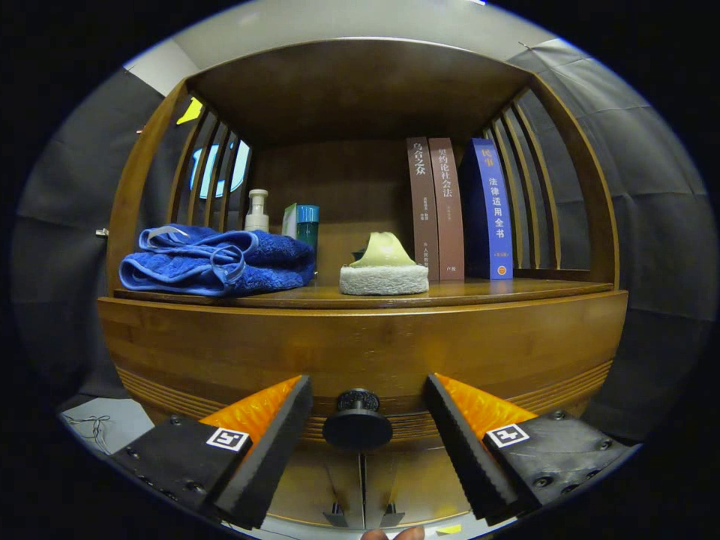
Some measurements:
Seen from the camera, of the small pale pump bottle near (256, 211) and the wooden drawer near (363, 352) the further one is the small pale pump bottle.
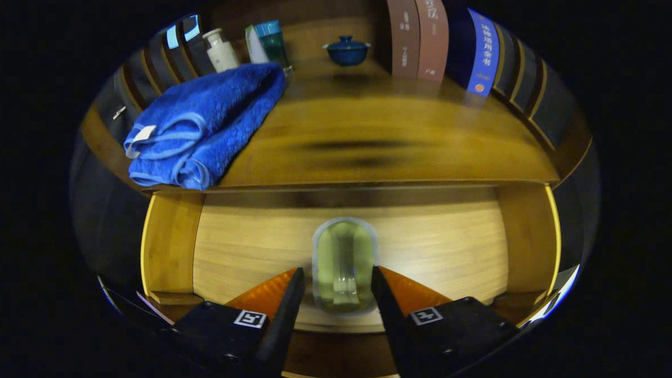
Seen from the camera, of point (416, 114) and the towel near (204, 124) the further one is point (416, 114).
